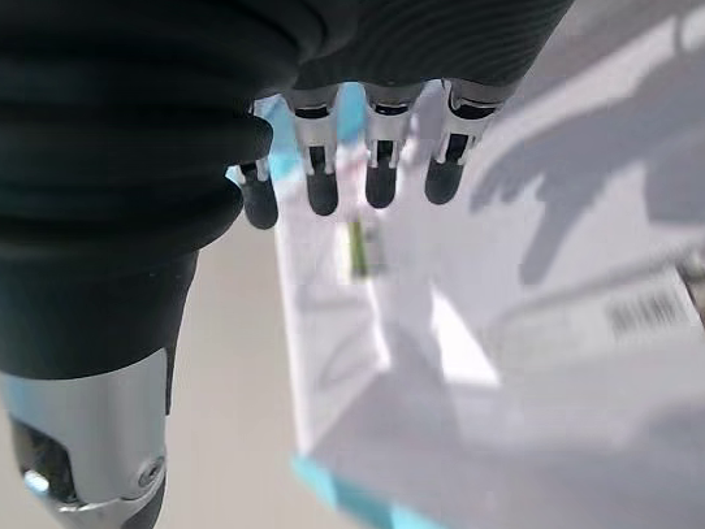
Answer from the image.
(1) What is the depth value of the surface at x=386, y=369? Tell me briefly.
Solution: Around 451 mm.
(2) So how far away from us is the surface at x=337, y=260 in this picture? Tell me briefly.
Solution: Close to 444 mm.
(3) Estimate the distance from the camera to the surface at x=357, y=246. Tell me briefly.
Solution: About 450 mm from the camera.
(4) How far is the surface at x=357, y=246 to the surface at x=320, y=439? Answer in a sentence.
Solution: I get 209 mm.
